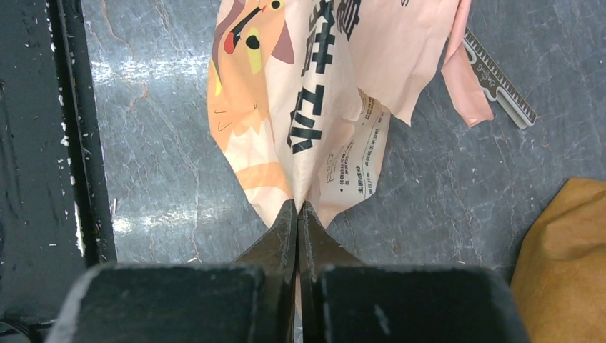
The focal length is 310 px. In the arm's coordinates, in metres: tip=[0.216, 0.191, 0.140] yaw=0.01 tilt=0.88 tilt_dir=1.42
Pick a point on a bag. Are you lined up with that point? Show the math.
Bag: pixel (322, 64)
Spot straight below the gripper: (271, 188)
Gap right in the image ~ 0.005 m
Gap up in the image ~ 0.058 m
Image right, in the arm's axes = (cos(yaw), sin(yaw)) = (cos(0.01), sin(0.01)) = (1.000, 0.010)
Image up, in the arm's axes = (-sin(yaw), cos(yaw)) = (-0.010, 1.000)
Move = gap right * image right + gap up * image up = 0.005 * (1.000, 0.010) + 0.058 * (-0.010, 1.000) = (0.004, 0.058) m
New position = tip + move = (0.216, 0.191) + (0.004, 0.058) = (0.220, 0.249) m
Length of the move = sqrt(0.004**2 + 0.058**2) = 0.058 m
Lined up (within 0.02 m)? 0.058 >= 0.02, so no
